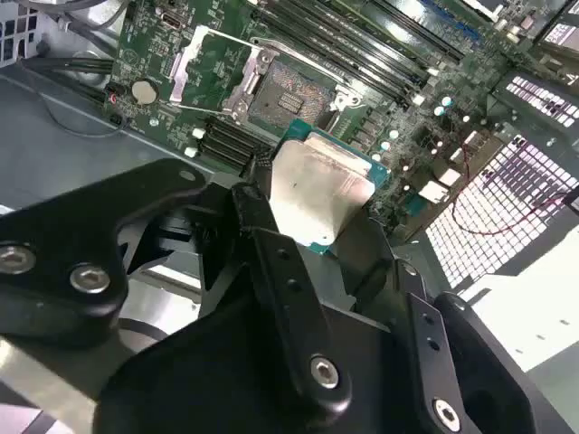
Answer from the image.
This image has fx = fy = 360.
1. From the camera, how far is the point at (533, 106)? [cm] Just the number.
25.1
2. For this image, determine the depth of the point at (185, 14). [cm] Just the number.
26.9
3. Guess how far the point at (274, 21) is from the lens. [cm] Just the number.
26.9
4. please estimate depth for the point at (203, 247)
[cm] Just the number.
10.8
5. Which has more distance from the camera: the point at (84, 265) or the point at (225, 163)?
point at (225, 163)
6. Work out how far the point at (578, 95) is from the camera's viewpoint. [cm] Just the number.
22.0
